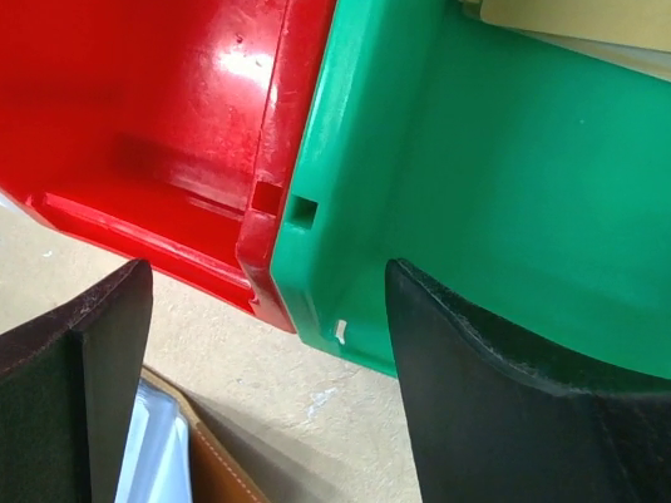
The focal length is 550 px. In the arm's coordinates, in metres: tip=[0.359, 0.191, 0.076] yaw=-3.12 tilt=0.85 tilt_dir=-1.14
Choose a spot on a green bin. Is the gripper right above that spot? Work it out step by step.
Green bin: at (534, 230)
Where the gripper would land: (267, 269)
Error right in the image ≈ 0.067 m
Error up in the image ≈ 0.007 m
Image right, in the arm's axes = (cos(yaw), sin(yaw)) = (cos(-3.12), sin(-3.12)) = (-1.000, -0.022)
Image up, in the arm's axes = (-sin(yaw), cos(yaw)) = (0.022, -1.000)
Move = error right × image right + error up × image up = 0.067 × (-1.000, -0.022) + 0.007 × (0.022, -1.000) = (-0.067, -0.008) m
New position = tip + move = (0.359, 0.191) + (-0.067, -0.008) = (0.292, 0.183) m
Length of the move = √((-0.067)² + (-0.008)²) = 0.067 m
Lined up (within 0.02 m)? 0.067 ≥ 0.02, so no
